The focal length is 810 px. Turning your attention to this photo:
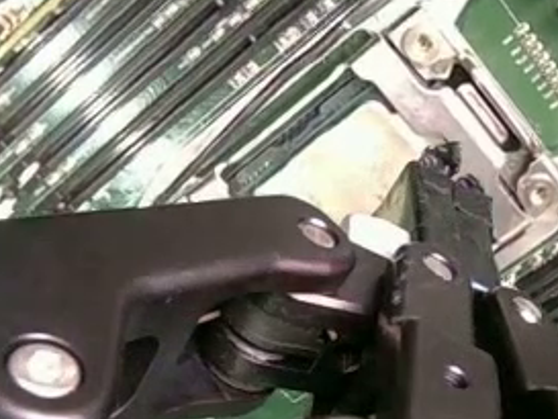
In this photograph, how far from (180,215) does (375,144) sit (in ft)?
0.29

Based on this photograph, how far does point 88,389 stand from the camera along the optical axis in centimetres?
7.2

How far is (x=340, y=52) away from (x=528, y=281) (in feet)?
0.25

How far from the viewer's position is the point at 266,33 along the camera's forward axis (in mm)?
181

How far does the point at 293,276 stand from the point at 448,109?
0.09 m

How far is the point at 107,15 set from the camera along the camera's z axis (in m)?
0.18

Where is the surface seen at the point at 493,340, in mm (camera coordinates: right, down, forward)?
(32, 19, 116)

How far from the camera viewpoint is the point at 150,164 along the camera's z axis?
0.641 feet

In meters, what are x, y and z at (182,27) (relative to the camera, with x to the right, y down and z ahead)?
(-0.020, -0.039, 0.180)

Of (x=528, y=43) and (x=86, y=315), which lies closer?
(x=86, y=315)

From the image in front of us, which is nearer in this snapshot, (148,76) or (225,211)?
(225,211)

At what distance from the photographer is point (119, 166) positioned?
0.20m

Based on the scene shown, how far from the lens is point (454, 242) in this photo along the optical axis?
141 mm

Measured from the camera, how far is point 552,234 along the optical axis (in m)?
0.20

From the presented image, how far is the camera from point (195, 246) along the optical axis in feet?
0.32

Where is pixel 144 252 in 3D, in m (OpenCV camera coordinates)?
(-0.015, 0.005, 0.094)

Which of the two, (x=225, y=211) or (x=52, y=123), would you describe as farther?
(x=52, y=123)

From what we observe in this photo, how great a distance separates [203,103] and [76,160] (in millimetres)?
33

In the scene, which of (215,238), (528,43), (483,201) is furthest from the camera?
(528,43)

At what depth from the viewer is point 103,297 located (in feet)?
0.27

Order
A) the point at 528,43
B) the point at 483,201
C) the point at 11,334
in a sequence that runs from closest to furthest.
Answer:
the point at 11,334 → the point at 483,201 → the point at 528,43

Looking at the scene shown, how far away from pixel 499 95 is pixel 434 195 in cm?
4.1

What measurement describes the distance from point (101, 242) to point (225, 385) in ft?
0.10
